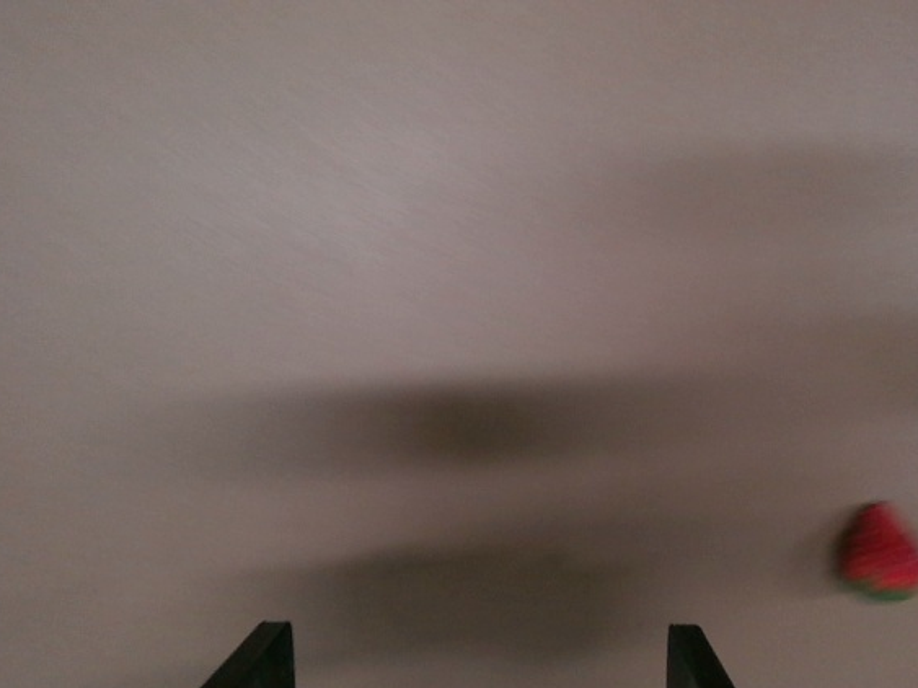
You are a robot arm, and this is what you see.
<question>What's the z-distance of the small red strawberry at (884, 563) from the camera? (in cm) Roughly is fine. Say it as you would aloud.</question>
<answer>twenty-five centimetres</answer>
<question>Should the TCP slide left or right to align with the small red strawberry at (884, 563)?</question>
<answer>right</answer>
